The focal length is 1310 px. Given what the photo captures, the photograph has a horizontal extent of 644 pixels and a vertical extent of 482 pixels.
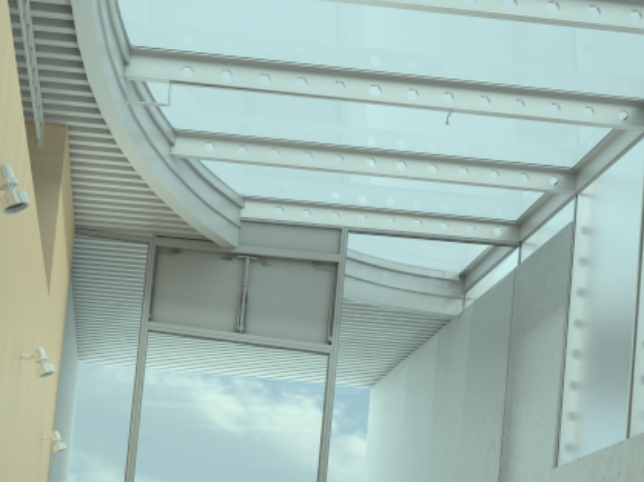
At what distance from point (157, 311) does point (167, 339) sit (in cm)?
31

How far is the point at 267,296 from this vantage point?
46.2 feet

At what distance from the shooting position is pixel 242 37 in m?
10.6

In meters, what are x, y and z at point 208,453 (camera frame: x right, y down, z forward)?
(-1.17, 2.16, 13.42)

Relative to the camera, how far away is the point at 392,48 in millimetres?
10667

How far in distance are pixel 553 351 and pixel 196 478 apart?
3819 mm

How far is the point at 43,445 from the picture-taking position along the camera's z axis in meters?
11.6

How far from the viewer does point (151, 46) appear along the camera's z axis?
10796 mm

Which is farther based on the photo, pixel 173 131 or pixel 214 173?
pixel 214 173

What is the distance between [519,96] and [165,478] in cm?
515

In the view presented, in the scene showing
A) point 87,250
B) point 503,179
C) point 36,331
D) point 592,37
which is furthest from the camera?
point 87,250

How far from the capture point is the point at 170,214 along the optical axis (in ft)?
43.9

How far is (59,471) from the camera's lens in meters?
13.1

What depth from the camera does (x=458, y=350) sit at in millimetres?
14205

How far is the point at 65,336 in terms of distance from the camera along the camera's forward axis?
13.5 metres

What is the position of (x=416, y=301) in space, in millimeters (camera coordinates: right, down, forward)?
(1016, 650, 14293)

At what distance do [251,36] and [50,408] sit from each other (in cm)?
394

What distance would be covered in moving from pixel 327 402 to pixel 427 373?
115 centimetres

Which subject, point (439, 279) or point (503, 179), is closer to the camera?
point (503, 179)

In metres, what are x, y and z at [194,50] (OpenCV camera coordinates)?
(-0.98, -1.41, 10.82)

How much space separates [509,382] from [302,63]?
15.5ft

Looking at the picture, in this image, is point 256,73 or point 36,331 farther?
point 256,73

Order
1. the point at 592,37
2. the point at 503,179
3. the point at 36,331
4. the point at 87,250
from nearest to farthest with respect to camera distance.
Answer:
the point at 36,331
the point at 592,37
the point at 503,179
the point at 87,250
